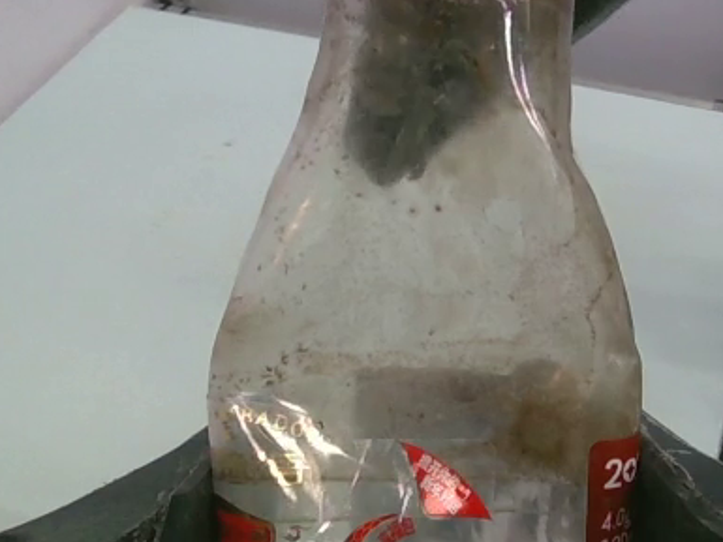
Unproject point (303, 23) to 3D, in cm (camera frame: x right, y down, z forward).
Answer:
(-6.4, -28.3, 87.4)

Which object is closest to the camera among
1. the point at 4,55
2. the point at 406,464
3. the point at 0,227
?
the point at 406,464

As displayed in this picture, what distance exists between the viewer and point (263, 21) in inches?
35.43

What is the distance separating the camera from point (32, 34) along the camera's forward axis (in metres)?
0.793

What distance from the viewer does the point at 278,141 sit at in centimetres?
68.6

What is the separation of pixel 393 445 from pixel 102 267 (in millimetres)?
563

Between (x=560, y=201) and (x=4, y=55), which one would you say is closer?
(x=560, y=201)

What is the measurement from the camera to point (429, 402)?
0.100 m

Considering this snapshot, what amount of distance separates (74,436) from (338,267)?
0.474 metres

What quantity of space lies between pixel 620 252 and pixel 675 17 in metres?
0.266

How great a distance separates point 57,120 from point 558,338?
29.38 inches

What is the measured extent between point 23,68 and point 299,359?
0.793 m

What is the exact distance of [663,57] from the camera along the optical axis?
694 millimetres

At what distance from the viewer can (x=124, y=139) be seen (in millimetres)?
722

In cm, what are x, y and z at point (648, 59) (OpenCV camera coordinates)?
(28.1, -20.8, 70.3)

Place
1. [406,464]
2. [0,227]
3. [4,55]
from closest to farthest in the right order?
[406,464]
[0,227]
[4,55]

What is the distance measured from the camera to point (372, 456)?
0.100 meters

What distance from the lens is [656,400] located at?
1.514 ft

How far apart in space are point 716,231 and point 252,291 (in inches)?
20.56

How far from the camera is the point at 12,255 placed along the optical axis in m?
0.645

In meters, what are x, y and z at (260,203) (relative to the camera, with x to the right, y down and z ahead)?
(-0.084, -0.056, 0.639)

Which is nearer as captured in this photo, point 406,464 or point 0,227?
point 406,464

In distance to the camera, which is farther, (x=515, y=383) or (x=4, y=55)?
(x=4, y=55)
